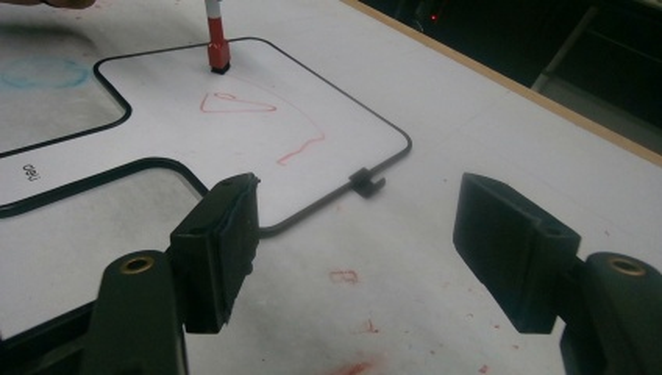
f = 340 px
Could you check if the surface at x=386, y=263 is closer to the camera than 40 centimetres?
Yes.

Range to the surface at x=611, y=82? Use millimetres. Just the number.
1279

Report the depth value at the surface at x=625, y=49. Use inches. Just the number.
48.0

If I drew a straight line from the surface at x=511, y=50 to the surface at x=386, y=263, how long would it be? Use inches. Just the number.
66.0

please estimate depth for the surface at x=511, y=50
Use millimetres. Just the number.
1514

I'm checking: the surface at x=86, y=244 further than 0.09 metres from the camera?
Yes.

